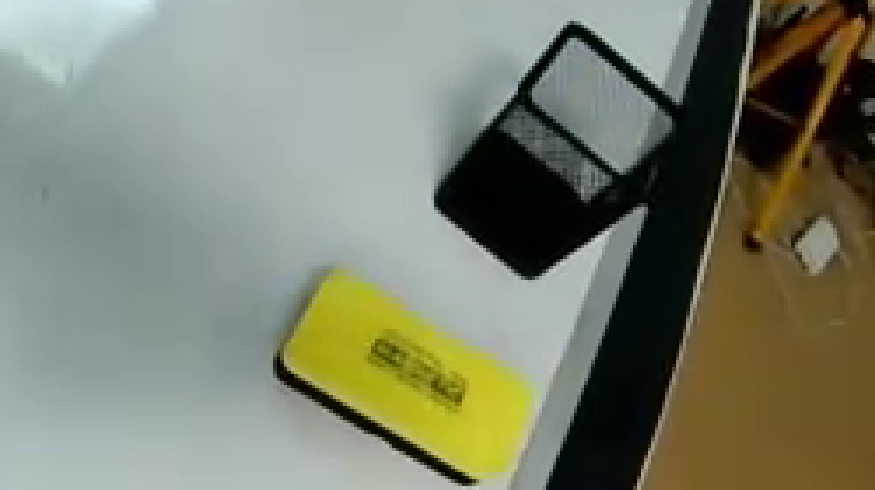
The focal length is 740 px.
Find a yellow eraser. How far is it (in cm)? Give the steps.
Pixel: (418, 390)
Edges: (303, 319), (520, 447)
Size in the image = sqrt((520 - 303)^2 + (447 - 319)^2) = 252 px
Real size ≈ 10.9 cm
Depth = focal length * real size / size in the image = 740 * 10.9 / 252 = 32.0 cm
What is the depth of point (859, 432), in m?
1.712
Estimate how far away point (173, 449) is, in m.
0.288
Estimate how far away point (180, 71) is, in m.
0.344
